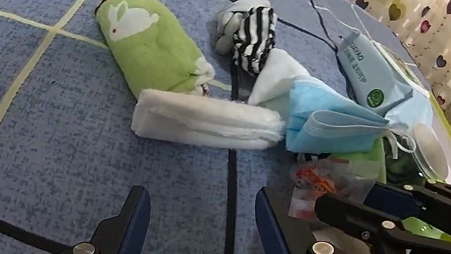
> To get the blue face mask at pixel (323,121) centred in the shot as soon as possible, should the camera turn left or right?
right
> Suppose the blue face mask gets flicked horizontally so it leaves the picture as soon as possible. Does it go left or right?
right
